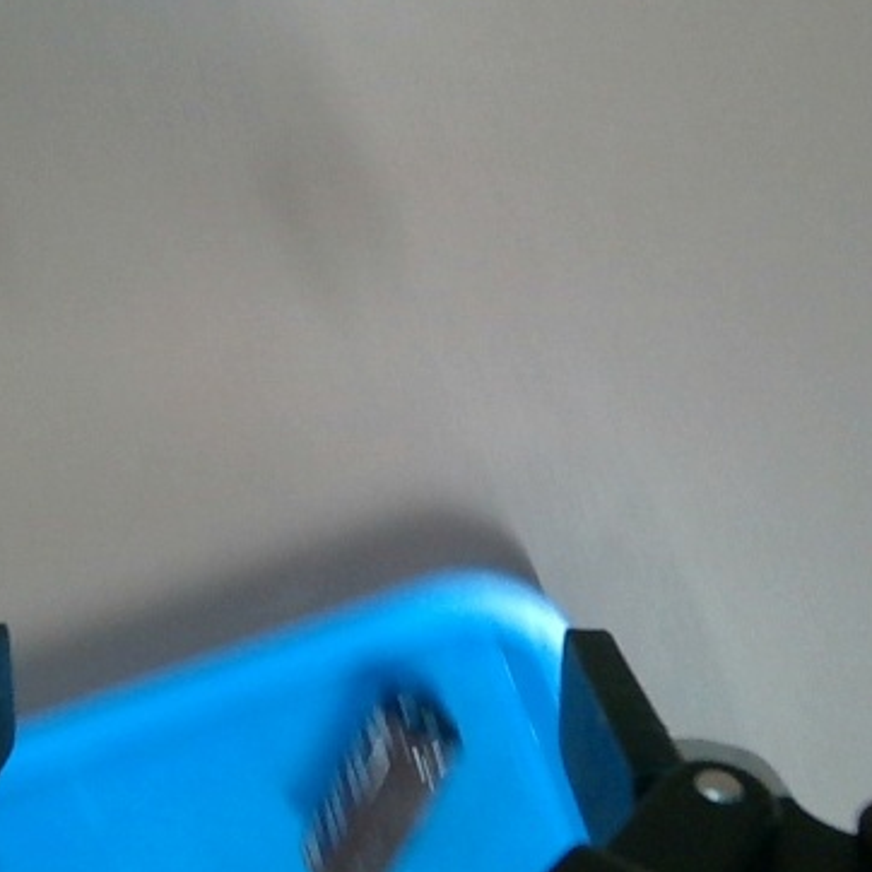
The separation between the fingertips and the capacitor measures 155 millimeters.
